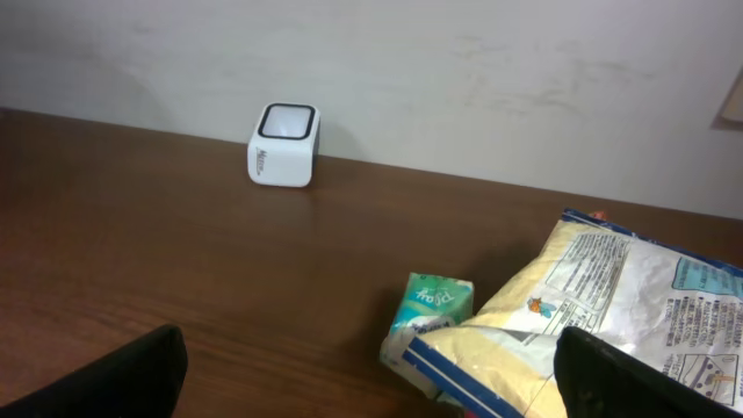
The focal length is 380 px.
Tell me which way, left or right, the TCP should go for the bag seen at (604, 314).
Right.
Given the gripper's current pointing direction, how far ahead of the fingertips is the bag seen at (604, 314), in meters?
0.106 m.
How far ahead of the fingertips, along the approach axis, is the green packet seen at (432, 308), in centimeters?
14.3 cm.
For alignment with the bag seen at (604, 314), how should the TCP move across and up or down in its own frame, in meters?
Right 0.141 m and down 0.080 m.
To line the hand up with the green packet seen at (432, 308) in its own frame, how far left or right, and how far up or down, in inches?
Right 1.8 in and down 4.2 in.
